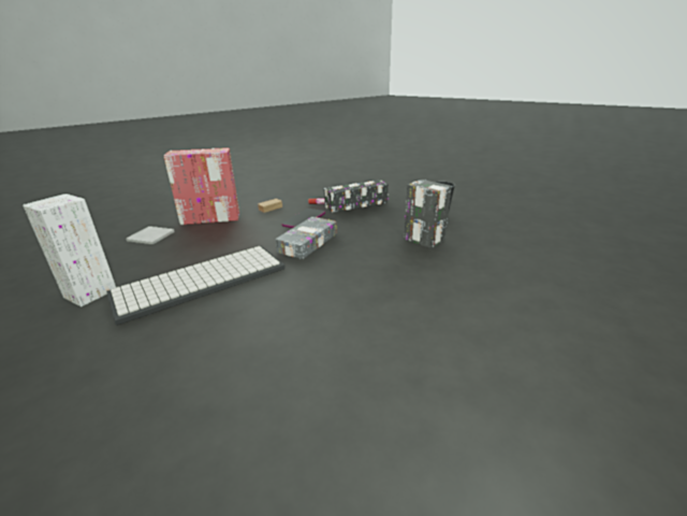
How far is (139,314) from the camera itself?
713 mm

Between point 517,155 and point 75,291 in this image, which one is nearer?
point 75,291

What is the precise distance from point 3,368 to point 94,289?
207 mm

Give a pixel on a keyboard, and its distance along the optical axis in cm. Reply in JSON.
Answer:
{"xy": [189, 283], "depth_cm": 79.7}

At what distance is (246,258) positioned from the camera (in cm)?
89.5

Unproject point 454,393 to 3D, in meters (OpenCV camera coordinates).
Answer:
(0.162, 0.198, 0.537)

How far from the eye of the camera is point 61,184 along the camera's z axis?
5.201ft

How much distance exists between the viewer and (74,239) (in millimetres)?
718

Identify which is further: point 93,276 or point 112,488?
point 93,276

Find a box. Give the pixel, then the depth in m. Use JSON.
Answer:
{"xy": [71, 247], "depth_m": 0.716}

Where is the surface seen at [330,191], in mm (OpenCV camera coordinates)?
(-44, -214, 1196)

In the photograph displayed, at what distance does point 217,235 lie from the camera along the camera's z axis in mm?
1062

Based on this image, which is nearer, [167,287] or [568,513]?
[568,513]

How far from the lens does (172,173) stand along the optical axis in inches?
42.27

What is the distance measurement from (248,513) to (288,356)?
243 mm

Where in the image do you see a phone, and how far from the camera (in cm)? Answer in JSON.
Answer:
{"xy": [303, 217], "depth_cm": 115.4}

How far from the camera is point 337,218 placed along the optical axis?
1.162m

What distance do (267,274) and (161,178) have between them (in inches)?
42.13

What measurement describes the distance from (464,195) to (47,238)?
120.8cm

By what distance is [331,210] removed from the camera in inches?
47.91
